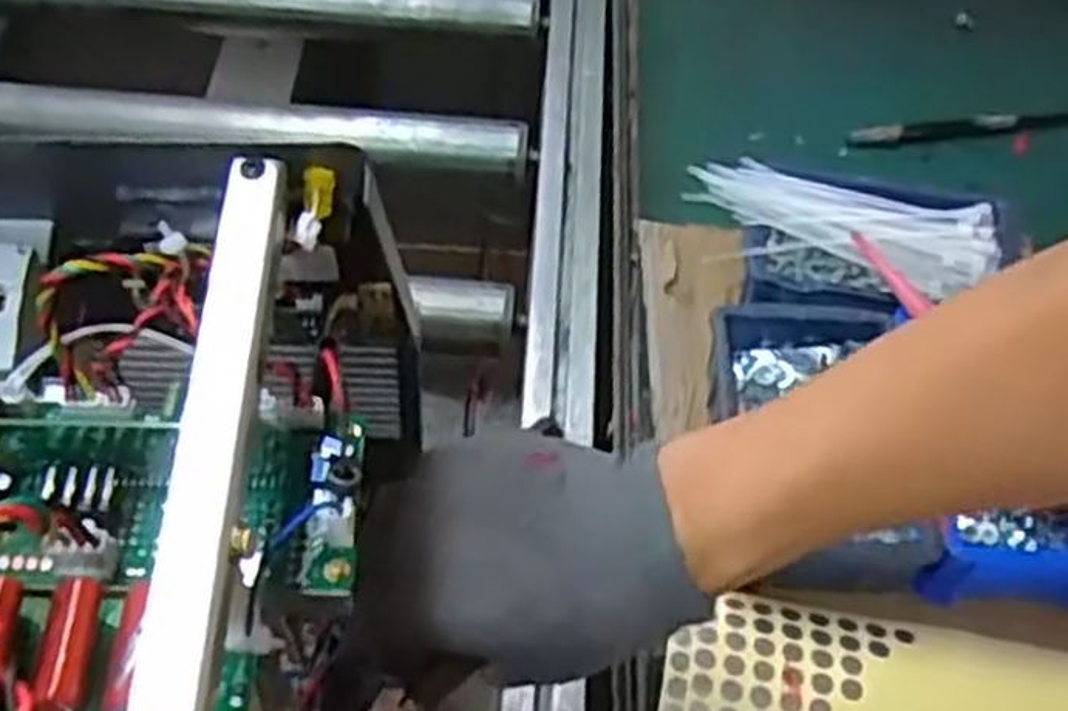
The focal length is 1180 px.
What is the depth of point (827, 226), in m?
0.62
